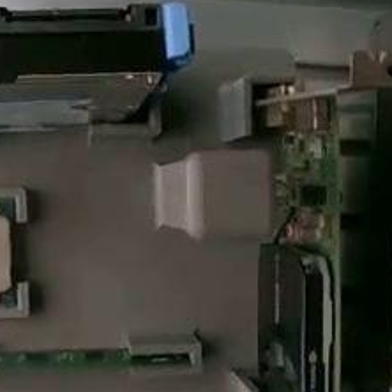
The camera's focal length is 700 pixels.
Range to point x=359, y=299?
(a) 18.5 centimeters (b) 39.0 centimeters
b

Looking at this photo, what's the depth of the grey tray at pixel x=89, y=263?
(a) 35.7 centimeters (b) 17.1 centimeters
a

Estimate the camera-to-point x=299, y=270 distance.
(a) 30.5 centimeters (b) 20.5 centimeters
a

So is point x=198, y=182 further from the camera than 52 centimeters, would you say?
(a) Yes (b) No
b

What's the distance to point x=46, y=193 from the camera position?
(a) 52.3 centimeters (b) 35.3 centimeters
b

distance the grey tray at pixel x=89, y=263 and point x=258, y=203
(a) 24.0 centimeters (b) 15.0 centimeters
b

